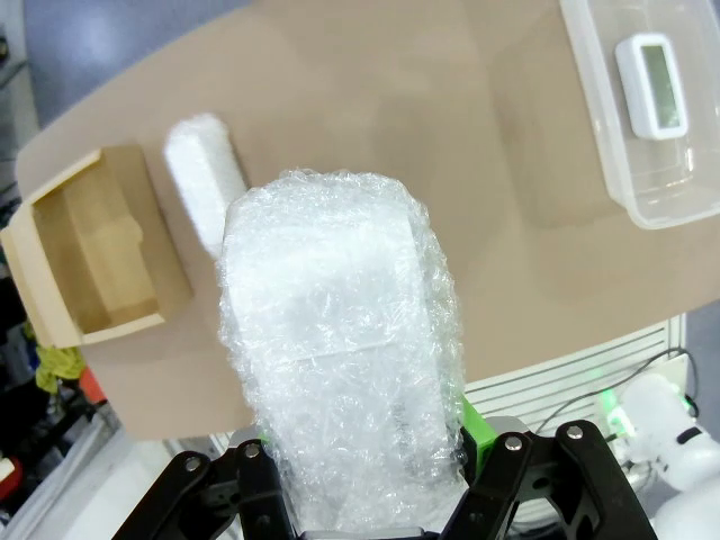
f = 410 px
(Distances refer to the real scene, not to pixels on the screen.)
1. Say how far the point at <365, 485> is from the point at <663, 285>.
Approx. 604 mm.
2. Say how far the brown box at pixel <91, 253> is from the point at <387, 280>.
Approx. 649 mm.
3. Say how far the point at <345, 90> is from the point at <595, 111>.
Approx. 308 mm.
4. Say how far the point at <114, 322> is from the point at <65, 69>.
Approx. 1571 mm.
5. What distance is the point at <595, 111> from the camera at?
Approx. 413 mm.
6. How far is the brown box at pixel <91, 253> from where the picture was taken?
Approx. 559 mm.
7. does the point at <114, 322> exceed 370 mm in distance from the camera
Yes.
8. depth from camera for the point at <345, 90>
Approx. 466 mm.
